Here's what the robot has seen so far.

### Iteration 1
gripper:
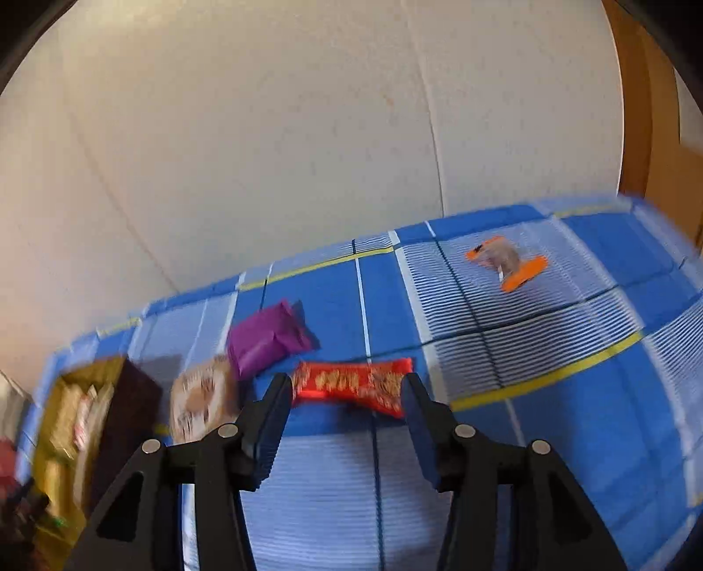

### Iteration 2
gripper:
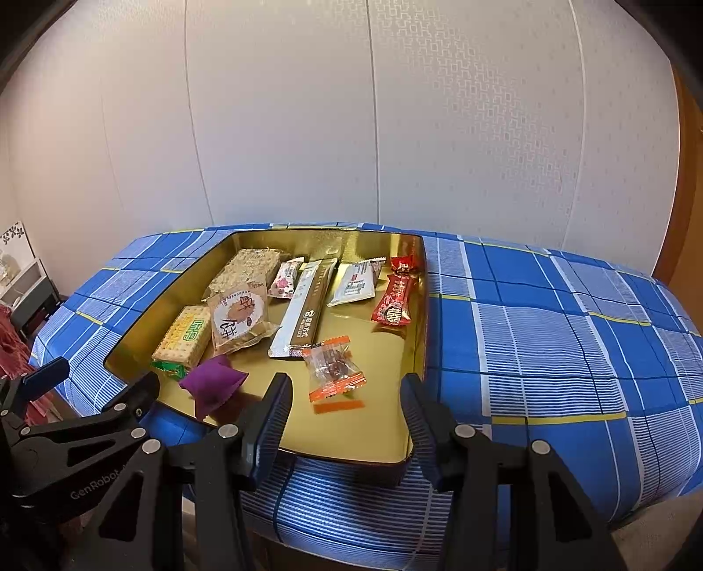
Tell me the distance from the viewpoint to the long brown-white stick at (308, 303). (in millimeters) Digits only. 283
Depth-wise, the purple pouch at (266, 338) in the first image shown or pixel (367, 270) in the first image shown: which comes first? purple pouch at (266, 338) in the first image shown
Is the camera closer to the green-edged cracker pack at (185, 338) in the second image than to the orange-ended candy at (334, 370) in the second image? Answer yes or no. No.
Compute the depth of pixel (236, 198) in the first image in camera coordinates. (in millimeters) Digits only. 271
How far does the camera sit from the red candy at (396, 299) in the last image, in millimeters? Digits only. 261
